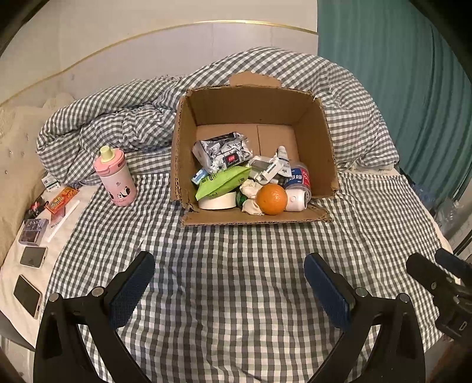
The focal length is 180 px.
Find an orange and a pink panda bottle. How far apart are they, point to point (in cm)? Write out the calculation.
Orange: pixel (271, 198), depth ≈ 30.3 cm
Pink panda bottle: pixel (112, 169), depth ≈ 34.8 cm
Difference in the image plane ≈ 34.5 cm
Depth difference = 34.8 - 30.3 = 4.5 cm
Distance = sqrt(difference in the image plane^2 + depth difference^2) = sqrt(34.5^2 + 4.5^2) = 34.8 cm
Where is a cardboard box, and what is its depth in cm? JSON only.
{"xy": [274, 116], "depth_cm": 41.1}
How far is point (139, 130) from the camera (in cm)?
41.1
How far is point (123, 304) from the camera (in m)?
0.061
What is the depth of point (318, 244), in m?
0.329
